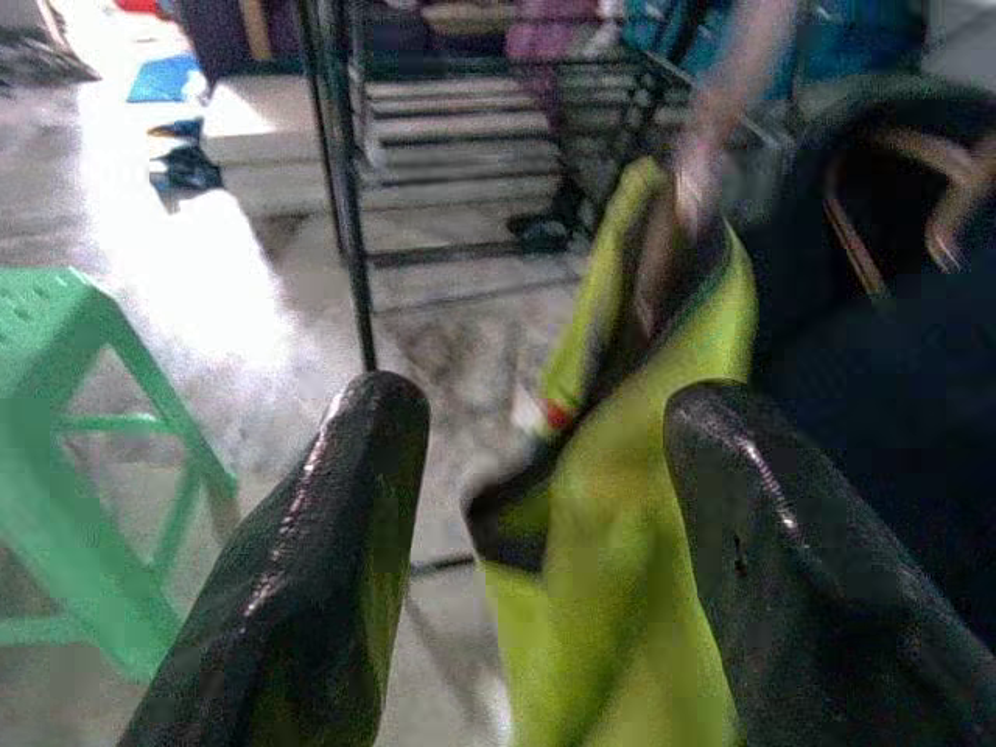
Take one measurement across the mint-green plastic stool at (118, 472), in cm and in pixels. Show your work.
Real size ~ 42.8 cm
Endpoints: (118, 308), (118, 665)
Apparent size = 665 - 308 = 357 px
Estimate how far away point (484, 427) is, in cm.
106.2
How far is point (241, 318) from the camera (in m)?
1.224
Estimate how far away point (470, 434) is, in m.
1.047
